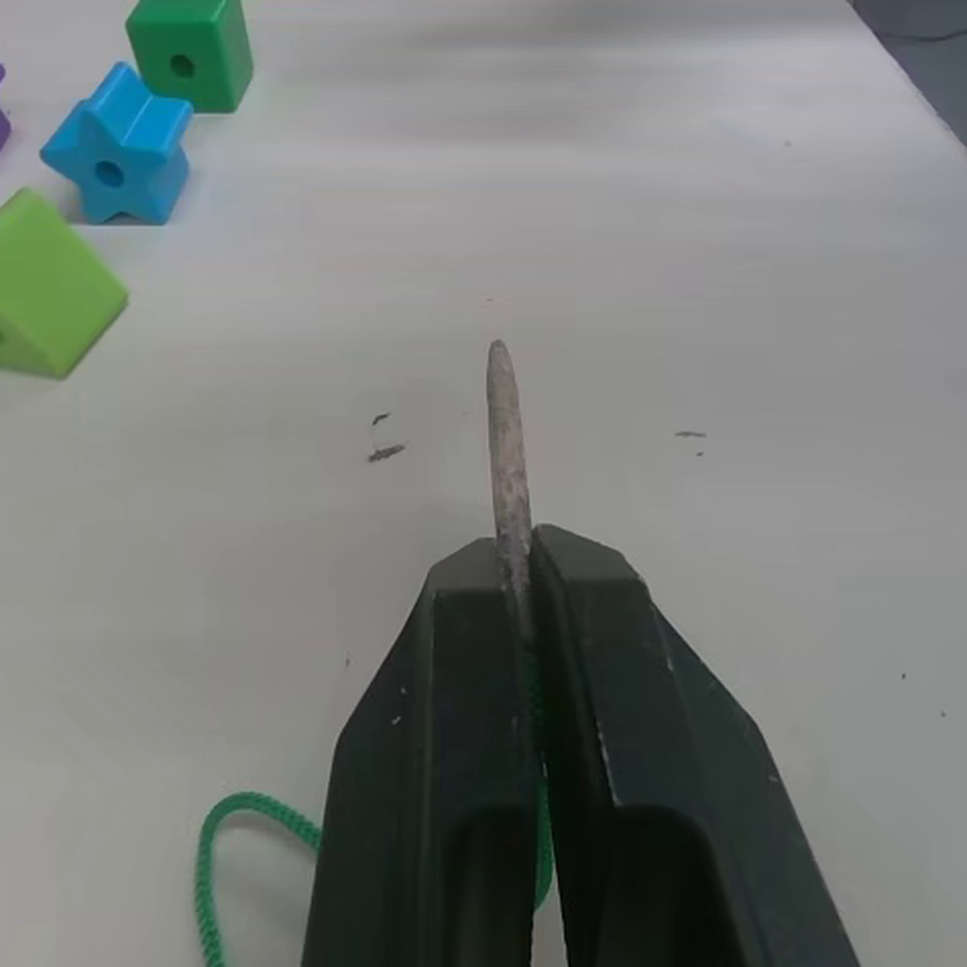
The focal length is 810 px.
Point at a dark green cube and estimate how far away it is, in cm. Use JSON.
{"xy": [190, 41], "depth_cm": 24.0}
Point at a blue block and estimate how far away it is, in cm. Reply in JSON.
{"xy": [117, 147], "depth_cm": 20.0}
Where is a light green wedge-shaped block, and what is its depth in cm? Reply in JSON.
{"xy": [31, 296], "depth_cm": 17.5}
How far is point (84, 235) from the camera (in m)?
0.215
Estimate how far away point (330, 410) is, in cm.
17.2
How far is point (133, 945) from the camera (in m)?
0.110
